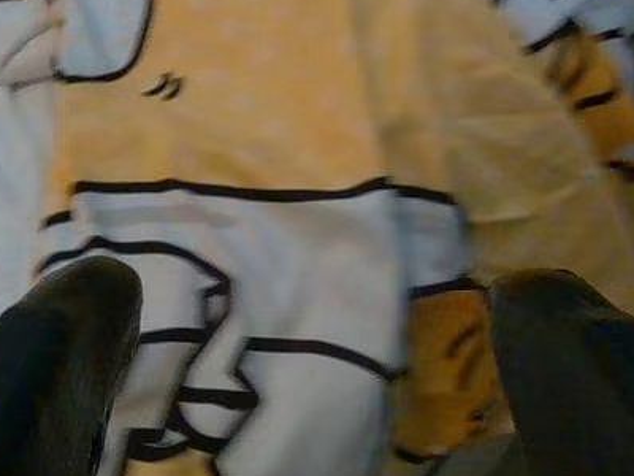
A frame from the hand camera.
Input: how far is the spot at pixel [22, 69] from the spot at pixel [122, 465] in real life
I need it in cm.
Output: 26
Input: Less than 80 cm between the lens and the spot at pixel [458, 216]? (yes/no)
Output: Yes
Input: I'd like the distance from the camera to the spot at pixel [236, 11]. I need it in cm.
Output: 33
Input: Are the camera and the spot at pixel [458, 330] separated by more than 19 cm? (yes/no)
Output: Yes
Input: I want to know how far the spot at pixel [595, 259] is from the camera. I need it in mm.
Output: 391
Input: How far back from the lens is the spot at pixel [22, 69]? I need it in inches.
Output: 15
